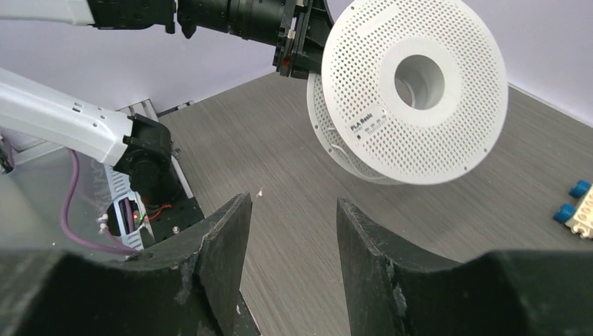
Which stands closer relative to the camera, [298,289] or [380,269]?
[380,269]

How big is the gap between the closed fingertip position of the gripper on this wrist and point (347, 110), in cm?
15.1

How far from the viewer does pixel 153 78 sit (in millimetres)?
698

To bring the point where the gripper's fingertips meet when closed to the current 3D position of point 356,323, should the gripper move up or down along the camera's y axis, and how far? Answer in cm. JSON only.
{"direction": "down", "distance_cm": 3.3}

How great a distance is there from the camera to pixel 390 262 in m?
0.07

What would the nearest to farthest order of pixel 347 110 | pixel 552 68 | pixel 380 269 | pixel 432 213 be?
pixel 380 269 < pixel 347 110 < pixel 432 213 < pixel 552 68

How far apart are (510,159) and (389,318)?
59.3 centimetres

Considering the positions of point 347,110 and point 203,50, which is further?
point 203,50

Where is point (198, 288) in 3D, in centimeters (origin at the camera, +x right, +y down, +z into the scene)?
(-2.4, 2.9, 7.2)

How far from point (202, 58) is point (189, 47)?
0.04 metres

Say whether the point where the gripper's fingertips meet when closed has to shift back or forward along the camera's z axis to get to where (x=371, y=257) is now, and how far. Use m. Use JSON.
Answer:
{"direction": "back", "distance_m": 0.073}

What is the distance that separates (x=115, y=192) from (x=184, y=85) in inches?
12.83

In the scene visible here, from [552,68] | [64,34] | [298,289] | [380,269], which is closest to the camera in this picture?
[380,269]

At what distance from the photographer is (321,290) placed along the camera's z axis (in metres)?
0.41

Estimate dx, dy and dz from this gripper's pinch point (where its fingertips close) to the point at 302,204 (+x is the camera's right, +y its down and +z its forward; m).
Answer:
(0.010, 0.042, 0.353)

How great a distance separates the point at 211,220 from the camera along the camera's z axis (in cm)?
10.7

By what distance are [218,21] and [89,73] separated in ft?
1.53

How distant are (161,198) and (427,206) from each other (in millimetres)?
432

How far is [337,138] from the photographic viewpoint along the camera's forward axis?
30.5 cm

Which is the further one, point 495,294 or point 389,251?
point 389,251

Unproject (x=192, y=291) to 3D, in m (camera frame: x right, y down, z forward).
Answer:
(-0.024, 0.028, 0.069)

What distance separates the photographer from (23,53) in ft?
1.79

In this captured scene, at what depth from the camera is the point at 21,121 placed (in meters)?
0.35

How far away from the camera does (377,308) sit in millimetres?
72

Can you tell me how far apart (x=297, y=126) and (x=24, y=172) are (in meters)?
0.55

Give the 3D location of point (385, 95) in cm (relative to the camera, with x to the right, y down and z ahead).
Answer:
(8.2, -6.9, 28.3)

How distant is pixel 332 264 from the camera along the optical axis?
0.43 metres
